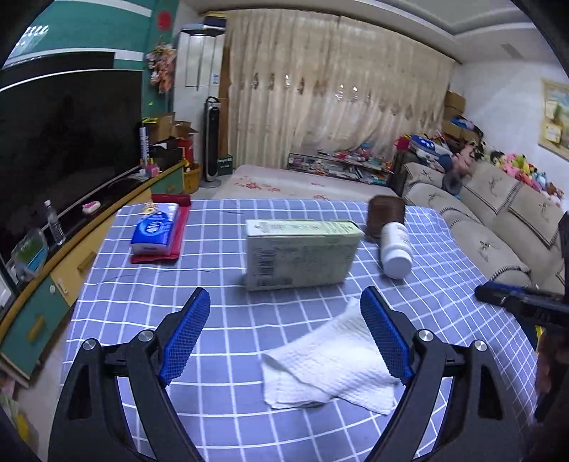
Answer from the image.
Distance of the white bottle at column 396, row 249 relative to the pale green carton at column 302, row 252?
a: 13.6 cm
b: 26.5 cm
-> a: 13.6 cm
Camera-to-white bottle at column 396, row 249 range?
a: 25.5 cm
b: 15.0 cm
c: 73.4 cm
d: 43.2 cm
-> a: 25.5 cm
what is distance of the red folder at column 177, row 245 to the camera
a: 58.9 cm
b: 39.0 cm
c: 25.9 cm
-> c: 25.9 cm
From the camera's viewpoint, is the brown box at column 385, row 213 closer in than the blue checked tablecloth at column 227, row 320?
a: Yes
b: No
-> b: No
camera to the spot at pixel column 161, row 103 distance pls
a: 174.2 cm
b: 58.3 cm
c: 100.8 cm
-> a: 174.2 cm
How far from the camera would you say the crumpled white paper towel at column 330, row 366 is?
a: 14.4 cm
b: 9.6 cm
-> a: 14.4 cm
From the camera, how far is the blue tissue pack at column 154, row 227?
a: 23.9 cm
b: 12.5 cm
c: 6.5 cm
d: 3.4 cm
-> a: 23.9 cm
